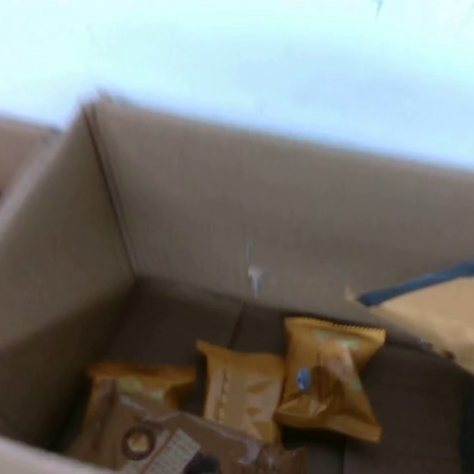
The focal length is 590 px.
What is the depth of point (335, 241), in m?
0.360
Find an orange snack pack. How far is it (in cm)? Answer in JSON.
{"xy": [166, 384], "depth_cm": 35.7}
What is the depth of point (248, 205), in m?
0.352
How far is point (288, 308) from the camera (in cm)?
43.4
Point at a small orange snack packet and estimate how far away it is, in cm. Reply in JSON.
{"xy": [245, 385], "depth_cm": 36.6}
